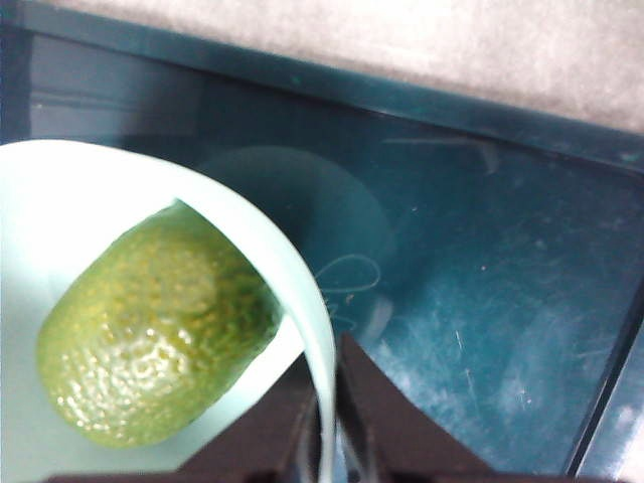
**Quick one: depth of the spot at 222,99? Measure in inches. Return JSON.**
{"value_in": 5.8}

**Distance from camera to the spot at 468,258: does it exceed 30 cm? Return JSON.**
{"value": false}

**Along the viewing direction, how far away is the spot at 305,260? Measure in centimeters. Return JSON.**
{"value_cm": 15.3}

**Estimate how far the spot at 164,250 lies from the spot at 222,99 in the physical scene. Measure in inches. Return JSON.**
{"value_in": 2.5}

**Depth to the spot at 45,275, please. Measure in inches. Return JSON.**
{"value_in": 5.2}

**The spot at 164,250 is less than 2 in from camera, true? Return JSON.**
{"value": false}

